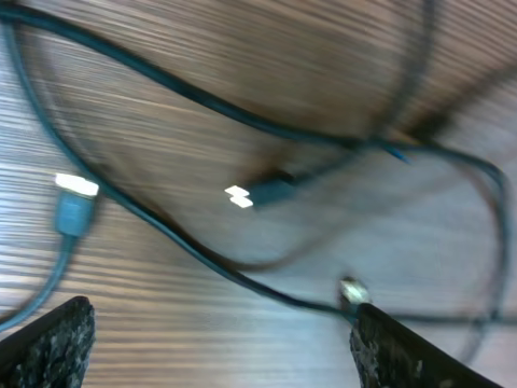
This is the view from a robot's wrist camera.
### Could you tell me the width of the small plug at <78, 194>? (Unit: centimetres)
1.4 cm

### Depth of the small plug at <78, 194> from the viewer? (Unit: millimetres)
145 mm

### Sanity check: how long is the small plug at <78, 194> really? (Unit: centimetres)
2.6 cm

